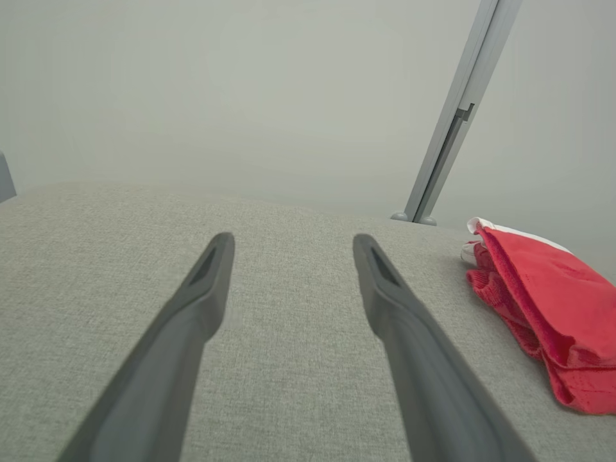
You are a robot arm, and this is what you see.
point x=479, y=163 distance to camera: 698 millimetres
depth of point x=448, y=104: 634 millimetres
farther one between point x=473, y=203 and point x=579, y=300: Point x=473, y=203
